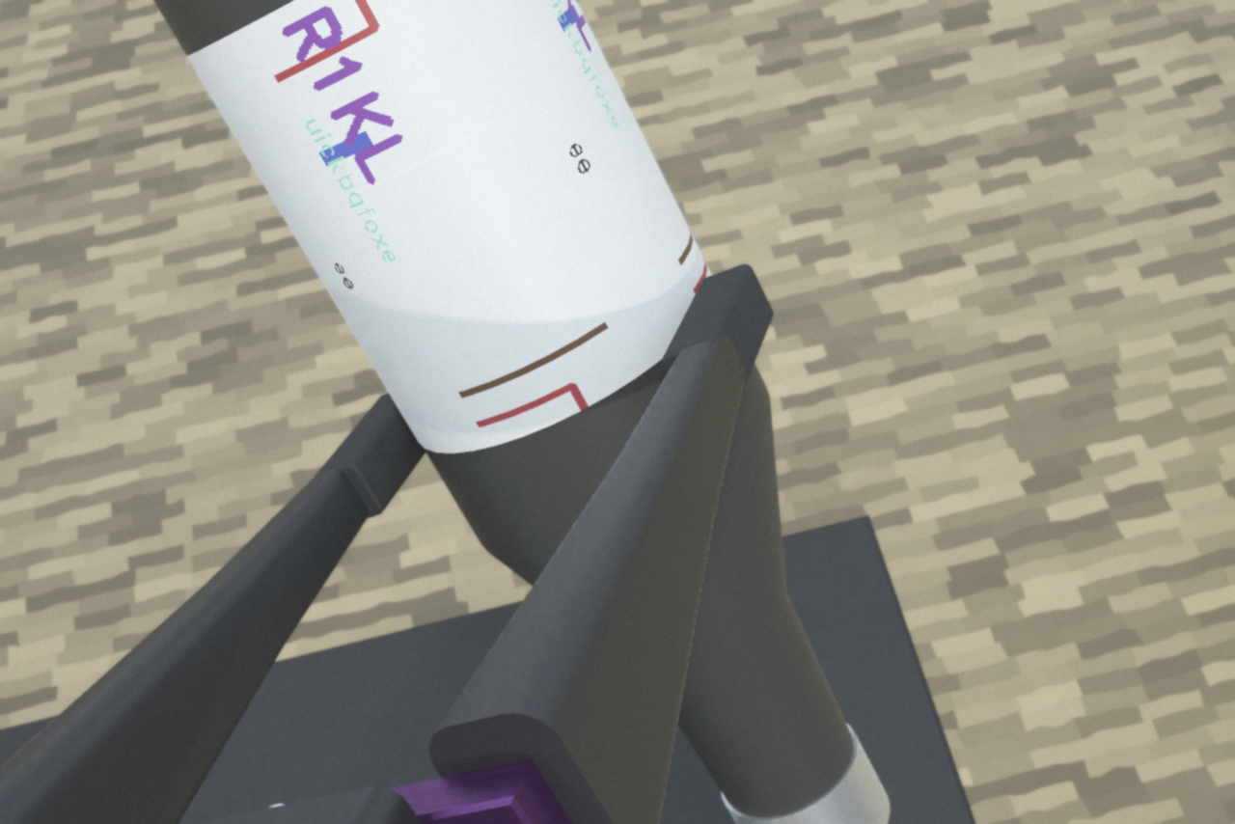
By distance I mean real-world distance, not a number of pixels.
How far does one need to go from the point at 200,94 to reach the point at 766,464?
165.7 cm

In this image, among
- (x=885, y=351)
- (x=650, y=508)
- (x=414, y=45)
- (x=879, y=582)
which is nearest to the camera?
(x=650, y=508)

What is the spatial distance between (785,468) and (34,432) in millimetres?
796

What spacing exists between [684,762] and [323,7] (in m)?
0.329

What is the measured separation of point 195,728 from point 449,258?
7.8cm

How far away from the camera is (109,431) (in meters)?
1.546

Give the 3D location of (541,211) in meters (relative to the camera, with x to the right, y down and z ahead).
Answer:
(-0.012, -0.031, 0.224)

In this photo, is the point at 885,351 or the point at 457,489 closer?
the point at 457,489

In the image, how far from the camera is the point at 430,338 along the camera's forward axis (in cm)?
23.1

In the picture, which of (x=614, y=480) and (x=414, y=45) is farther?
(x=414, y=45)

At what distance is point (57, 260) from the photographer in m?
1.670

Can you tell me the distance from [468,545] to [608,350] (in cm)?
122.1

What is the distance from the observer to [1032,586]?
4.451 ft

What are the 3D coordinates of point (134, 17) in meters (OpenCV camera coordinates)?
(-0.613, -0.500, 1.854)

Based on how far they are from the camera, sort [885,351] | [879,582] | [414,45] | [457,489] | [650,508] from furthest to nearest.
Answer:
[885,351] > [879,582] > [457,489] > [414,45] > [650,508]

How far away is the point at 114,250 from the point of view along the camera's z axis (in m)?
1.668

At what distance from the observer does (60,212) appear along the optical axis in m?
1.705

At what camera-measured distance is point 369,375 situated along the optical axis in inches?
60.93

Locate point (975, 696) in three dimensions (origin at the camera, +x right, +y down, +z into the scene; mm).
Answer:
(322, 255, 1311)

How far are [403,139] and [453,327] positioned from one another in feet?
0.100

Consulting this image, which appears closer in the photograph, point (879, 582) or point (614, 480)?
point (614, 480)

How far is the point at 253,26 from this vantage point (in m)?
0.212

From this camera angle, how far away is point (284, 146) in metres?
0.223
